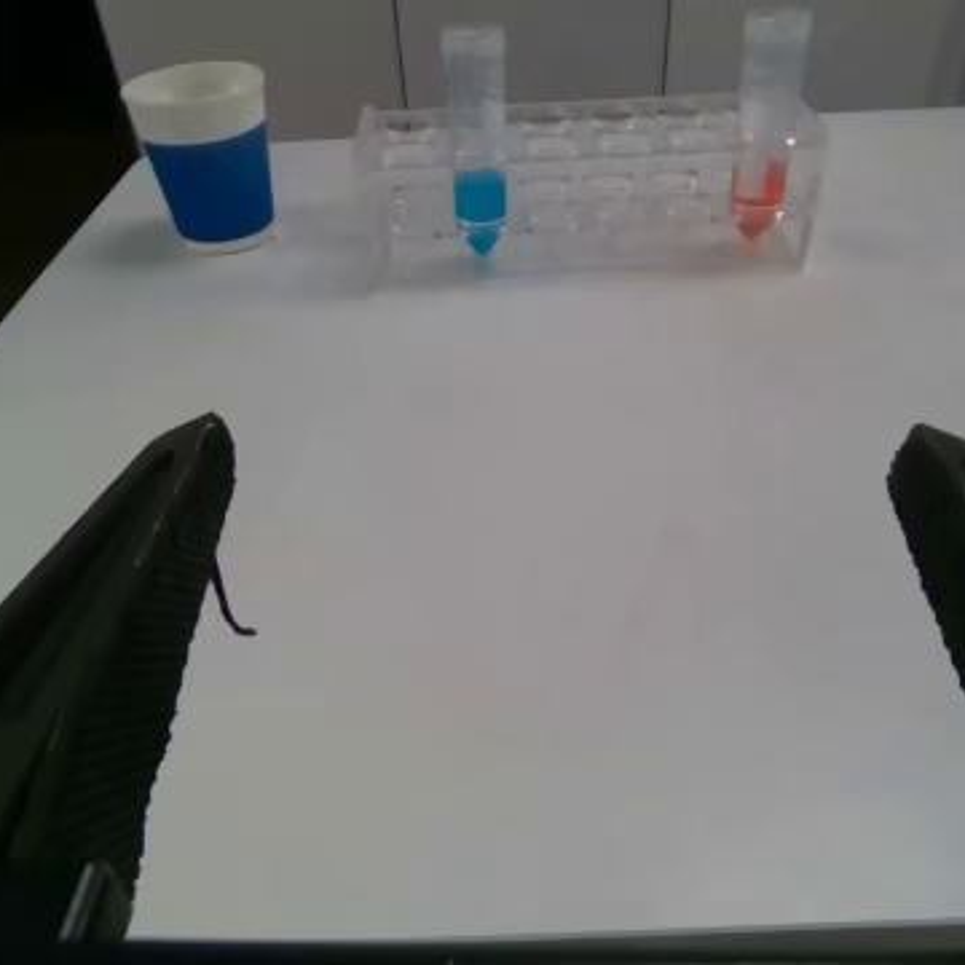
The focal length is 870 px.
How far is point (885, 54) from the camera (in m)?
1.068
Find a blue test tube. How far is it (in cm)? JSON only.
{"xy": [475, 44], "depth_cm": 41.5}
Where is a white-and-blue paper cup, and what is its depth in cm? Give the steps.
Pixel: (194, 103)
Opposite edges: (191, 66), (204, 253)
Span in pixels = √((204 - 191)² + (253 - 66)²) = 187 px
Real span ≈ 10.6 cm
Distance from the camera = focal length · real span / span in pixels = 870 · 10.6 / 187 = 49.3 cm
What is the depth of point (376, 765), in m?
0.253
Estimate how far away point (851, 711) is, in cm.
25.8
